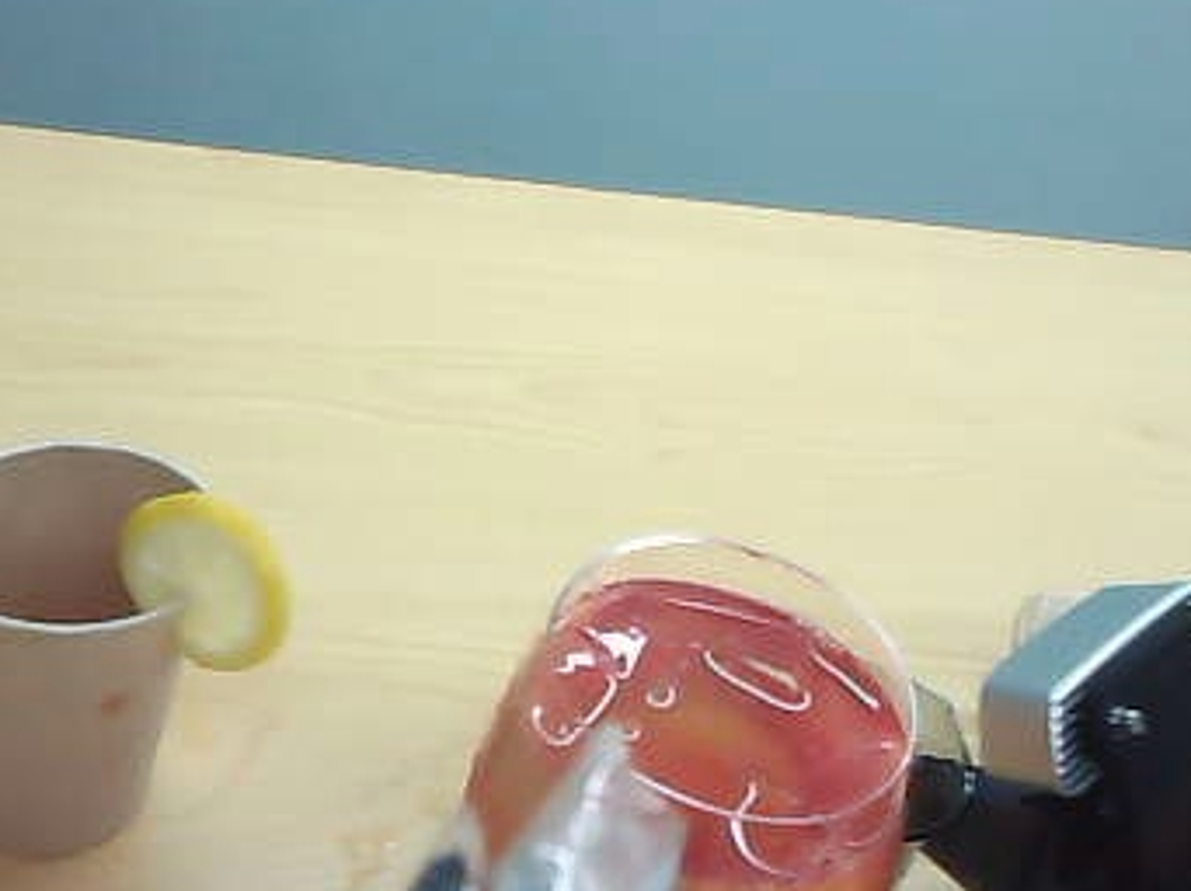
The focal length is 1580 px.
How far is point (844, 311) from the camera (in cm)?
79.8
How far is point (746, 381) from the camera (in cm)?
72.2
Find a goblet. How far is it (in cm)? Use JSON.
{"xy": [708, 844], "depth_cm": 24.6}
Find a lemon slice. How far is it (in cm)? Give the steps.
Location: (210, 579)
Endpoints: (142, 506), (275, 649)
Size in the image = sqrt((275 - 142)^2 + (649 - 506)^2) = 195 px
Physical size ≈ 4.8 cm
Distance = focal length * physical size / size in the image = 1580 * 4.8 / 195 = 38.9 cm
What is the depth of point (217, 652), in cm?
40.0
